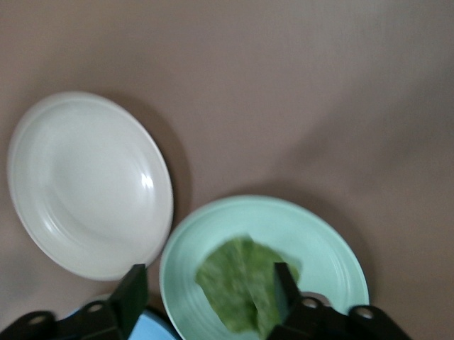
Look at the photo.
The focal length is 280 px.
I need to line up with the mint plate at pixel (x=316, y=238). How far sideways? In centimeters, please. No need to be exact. right: 9 cm
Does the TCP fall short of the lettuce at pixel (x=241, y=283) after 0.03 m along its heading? yep
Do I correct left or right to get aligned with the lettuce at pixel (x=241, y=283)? right
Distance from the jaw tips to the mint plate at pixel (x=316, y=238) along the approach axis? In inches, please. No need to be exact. 3 in
